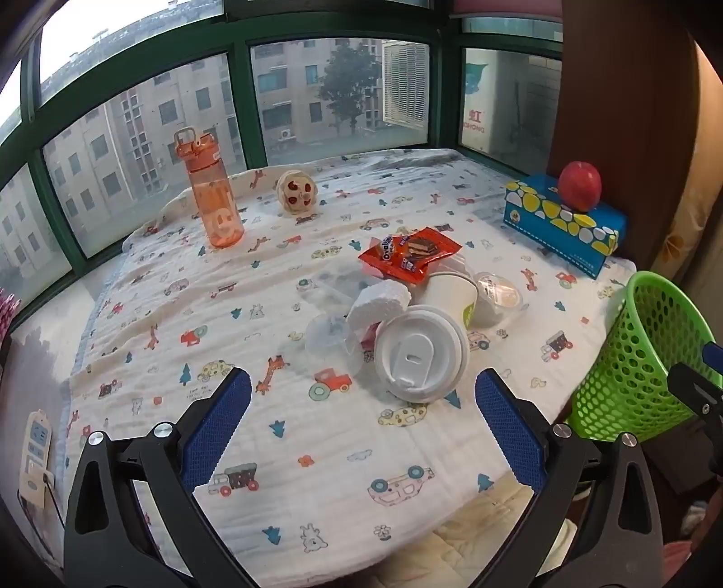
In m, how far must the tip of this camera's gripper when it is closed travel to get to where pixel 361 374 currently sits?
0.161

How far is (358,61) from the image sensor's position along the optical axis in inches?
23.16

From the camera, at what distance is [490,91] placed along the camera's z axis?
80.3 centimetres

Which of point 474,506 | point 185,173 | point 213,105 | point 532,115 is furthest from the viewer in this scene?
point 532,115

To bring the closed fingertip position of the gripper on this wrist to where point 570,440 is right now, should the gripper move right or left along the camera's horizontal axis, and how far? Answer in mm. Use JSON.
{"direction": "right", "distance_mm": 62}

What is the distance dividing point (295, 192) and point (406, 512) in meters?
0.529

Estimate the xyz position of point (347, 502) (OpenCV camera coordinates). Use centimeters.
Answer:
(-1.4, 17.6, 18.5)

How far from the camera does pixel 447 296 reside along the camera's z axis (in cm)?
27.6

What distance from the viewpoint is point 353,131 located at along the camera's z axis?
73.5 cm

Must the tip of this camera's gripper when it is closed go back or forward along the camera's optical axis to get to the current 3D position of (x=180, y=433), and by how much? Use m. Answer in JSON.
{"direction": "back", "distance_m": 0.067}

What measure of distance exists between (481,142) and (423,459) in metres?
1.172

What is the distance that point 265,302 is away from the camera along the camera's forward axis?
1.211 ft

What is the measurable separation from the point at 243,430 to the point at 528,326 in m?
0.350

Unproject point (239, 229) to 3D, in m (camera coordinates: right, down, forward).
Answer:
(-0.238, -0.120, 0.487)

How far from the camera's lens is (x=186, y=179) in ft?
1.908

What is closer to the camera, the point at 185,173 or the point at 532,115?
the point at 185,173

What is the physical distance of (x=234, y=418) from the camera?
0.092 meters

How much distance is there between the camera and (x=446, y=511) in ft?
0.560

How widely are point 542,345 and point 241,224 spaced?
1.760 ft

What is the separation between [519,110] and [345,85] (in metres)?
0.787

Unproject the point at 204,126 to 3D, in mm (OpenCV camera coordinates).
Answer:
(-397, -413, 522)

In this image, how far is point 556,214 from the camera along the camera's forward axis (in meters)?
0.368

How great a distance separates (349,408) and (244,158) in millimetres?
662

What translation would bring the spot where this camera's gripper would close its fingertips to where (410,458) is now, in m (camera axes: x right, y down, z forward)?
(0.041, 0.111, 0.081)

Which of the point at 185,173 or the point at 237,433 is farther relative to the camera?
the point at 185,173

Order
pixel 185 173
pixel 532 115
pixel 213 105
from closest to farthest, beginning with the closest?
pixel 213 105
pixel 185 173
pixel 532 115

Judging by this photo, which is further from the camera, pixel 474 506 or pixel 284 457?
pixel 284 457
